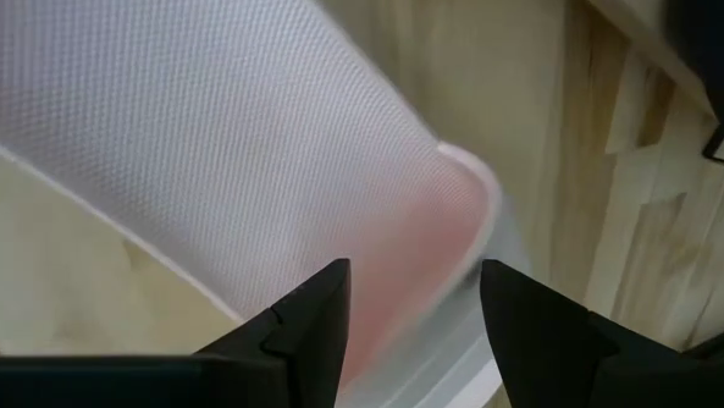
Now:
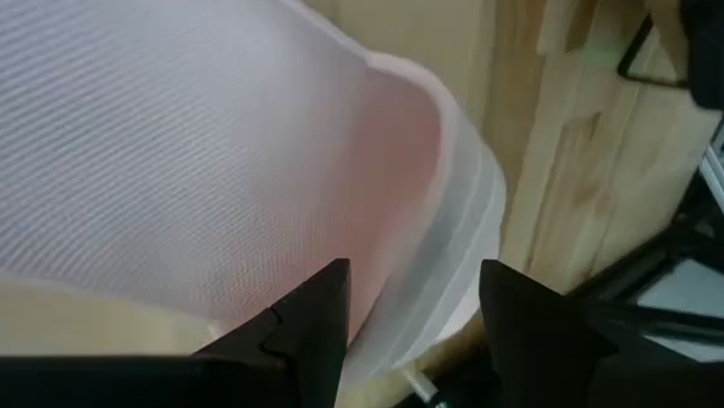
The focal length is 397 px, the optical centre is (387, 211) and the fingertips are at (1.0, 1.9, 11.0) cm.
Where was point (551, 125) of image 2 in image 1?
[627, 210]
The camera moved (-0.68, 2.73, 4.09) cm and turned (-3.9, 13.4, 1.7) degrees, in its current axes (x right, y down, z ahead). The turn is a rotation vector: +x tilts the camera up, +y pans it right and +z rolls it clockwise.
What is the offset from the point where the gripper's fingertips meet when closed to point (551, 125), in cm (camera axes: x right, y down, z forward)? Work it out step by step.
Same point in image 1: (627, 210)
Lens distortion: small
Corrected for the turn = (627, 210) rotated by (3.9, -13.4, -1.7) degrees = (514, 179)
Shift in y = 179 − 125 = 54 px
Pixels from centre = 179 − 211 = -32 px
Depth = (focal length × move down − pixels from centre × move ahead) ÷ shift = (397 × 2.73 − (-32) × 4.09) ÷ 54 = (1083.81 − (-130.88)) ÷ 54 = 1214.69 ÷ 54 = 22.5 cm
Right of the camera = (x − centre x) × depth ÷ focal length = (551 − 387) × 22.5 ÷ 397 = 9.3 cm
Down from the camera = (y − centre y) × depth ÷ focal length = (125 − 211) × 22.5 ÷ 397 = -4.9 cm
Offset = (right, down, depth) − fingertips = (9.3, -4.9, 22.5) − (1.0, 1.9, 11.0) = (8.3, -6.8, 11.5) cm
Is that point where the fingertips would close? no
